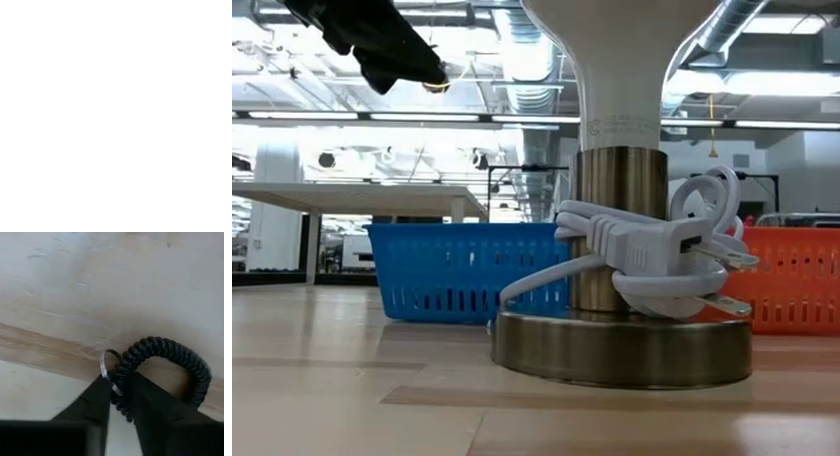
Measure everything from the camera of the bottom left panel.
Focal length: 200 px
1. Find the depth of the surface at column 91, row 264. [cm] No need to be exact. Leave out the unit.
10
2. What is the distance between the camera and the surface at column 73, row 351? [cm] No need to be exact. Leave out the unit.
11
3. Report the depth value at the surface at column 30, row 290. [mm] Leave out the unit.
96
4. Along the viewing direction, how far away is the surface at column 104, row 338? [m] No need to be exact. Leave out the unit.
0.11
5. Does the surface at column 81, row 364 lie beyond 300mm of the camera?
No
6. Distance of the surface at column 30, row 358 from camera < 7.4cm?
No
